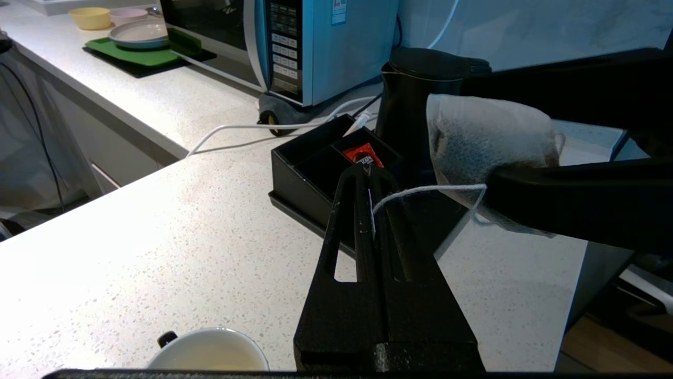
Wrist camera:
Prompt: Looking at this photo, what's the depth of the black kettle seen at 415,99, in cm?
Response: Somewhere near 47.7 cm.

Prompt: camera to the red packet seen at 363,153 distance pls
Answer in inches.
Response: It's about 20.9 in away.

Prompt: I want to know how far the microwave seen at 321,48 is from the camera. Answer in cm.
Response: It's 64.8 cm away.

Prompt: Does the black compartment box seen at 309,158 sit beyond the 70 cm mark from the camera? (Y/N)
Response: N.

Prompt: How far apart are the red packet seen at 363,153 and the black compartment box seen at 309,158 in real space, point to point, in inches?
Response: 4.0 in or so.

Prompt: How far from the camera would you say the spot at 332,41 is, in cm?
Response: 66.6 cm, roughly.

